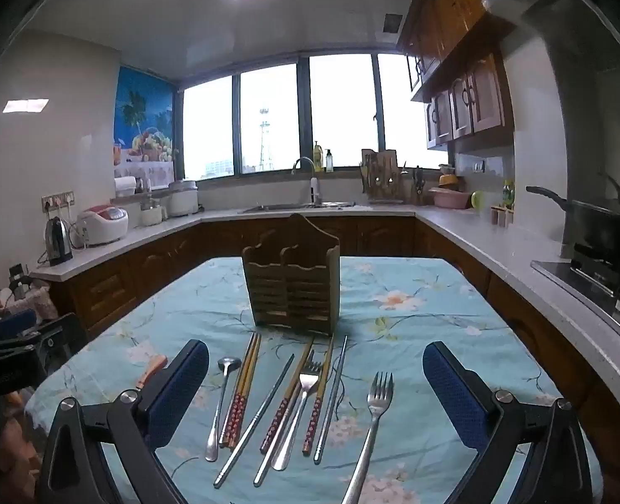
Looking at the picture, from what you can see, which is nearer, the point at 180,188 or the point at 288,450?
the point at 288,450

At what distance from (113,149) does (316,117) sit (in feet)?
5.757

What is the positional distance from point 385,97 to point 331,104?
19.33 inches

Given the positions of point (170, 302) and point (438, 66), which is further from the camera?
point (438, 66)

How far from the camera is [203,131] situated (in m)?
2.253

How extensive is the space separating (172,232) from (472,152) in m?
2.196

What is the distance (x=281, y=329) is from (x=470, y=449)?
1.120 ft

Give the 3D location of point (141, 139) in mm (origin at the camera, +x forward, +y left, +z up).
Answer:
(1758, 1489, 1015)

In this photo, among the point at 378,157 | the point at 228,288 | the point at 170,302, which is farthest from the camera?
the point at 378,157

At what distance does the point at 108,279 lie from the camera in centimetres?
91.0

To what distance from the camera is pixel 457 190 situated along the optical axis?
1.762 meters

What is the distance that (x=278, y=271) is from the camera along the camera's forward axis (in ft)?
1.311

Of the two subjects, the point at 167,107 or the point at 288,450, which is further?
the point at 167,107

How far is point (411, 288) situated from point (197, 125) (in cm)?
259.5

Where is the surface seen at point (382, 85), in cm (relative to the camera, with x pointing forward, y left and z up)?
(192.1, -64.7, 153.2)

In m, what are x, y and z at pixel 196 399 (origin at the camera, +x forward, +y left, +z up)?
(0.262, 0.145, -0.184)

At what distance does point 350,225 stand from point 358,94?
1.348m

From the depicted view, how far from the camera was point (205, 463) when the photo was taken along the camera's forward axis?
17.4 cm

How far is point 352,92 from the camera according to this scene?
1.992 metres

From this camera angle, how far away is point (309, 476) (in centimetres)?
16.7

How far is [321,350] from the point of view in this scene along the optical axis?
1.192 ft

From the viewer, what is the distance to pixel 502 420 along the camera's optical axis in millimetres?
46

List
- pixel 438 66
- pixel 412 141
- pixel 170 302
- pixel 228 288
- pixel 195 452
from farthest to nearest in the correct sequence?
pixel 412 141, pixel 438 66, pixel 228 288, pixel 170 302, pixel 195 452
